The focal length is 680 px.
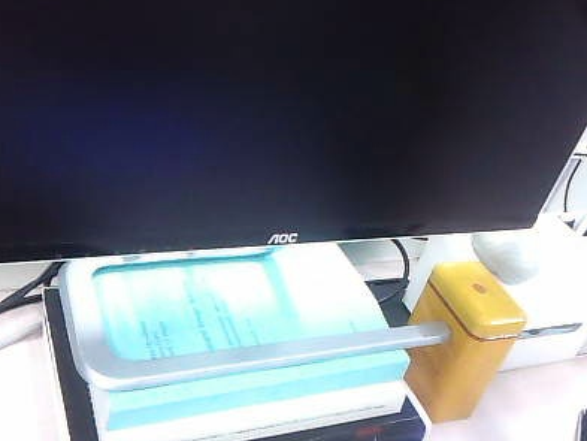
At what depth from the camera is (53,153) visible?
39.6 cm

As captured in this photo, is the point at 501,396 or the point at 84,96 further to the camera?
the point at 501,396

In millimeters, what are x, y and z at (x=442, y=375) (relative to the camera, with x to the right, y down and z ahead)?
(139, 144, 635)

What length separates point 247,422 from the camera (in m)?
0.522

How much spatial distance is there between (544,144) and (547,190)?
5.8 centimetres

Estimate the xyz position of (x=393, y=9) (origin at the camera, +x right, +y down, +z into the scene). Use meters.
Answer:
(0.063, -0.132, 0.423)

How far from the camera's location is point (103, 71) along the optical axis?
376mm

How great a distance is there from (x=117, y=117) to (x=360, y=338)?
28.9 centimetres

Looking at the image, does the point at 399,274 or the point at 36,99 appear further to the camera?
the point at 399,274

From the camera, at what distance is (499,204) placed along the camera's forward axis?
59.2cm

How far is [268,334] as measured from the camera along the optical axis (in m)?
0.556

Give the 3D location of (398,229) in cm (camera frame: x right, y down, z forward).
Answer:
(8.6, 0.7, 56.0)

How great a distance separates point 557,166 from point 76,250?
40.3 centimetres

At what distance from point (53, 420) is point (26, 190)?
0.785 feet

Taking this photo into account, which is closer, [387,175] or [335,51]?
[335,51]

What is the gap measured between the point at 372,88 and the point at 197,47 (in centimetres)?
12.9

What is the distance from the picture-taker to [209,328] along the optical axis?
1.787 feet

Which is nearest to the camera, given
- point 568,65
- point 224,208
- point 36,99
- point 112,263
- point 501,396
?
point 36,99

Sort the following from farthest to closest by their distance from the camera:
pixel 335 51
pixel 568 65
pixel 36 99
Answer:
pixel 568 65 → pixel 335 51 → pixel 36 99

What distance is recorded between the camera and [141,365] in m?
0.491

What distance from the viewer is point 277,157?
1.519ft

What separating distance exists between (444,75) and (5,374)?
0.434 meters

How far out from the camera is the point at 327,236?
0.535m
